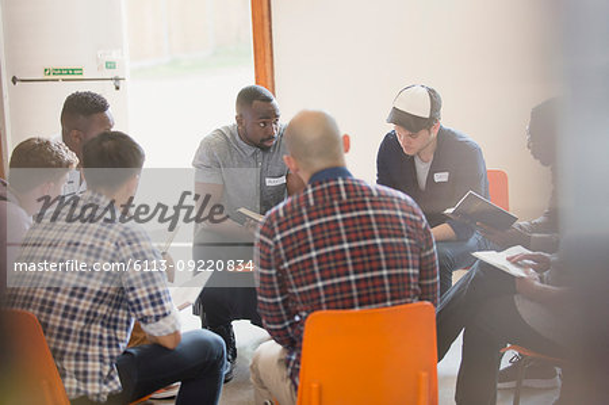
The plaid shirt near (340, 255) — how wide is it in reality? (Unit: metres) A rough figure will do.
Approximately 0.52 m
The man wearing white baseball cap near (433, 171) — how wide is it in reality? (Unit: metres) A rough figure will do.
Approximately 0.45 m
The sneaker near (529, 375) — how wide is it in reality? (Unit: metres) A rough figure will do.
Approximately 0.10 m
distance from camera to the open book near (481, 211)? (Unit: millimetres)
Approximately 3196 mm
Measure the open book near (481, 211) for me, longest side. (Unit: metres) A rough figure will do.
Approximately 0.26 m
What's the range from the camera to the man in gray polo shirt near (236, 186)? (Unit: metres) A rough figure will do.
Approximately 3.70 m
